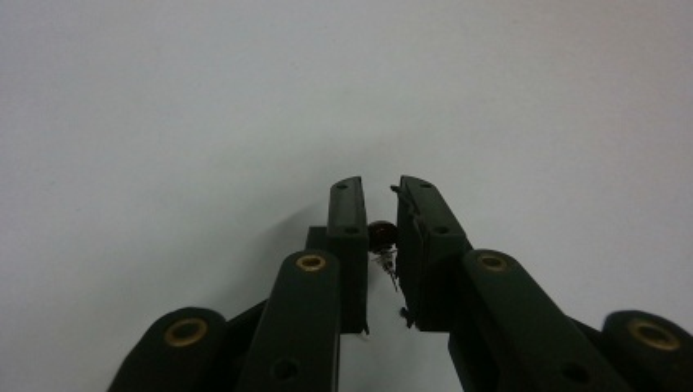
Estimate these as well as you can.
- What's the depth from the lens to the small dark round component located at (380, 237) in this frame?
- ~9.8 centimetres
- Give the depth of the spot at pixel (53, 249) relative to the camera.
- ~11.6 centimetres
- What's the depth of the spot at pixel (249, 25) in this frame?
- ~16.9 centimetres
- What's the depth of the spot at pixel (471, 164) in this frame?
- ~14.6 centimetres
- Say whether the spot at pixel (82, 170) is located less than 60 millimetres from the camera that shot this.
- no
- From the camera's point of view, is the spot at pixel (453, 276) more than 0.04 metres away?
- yes
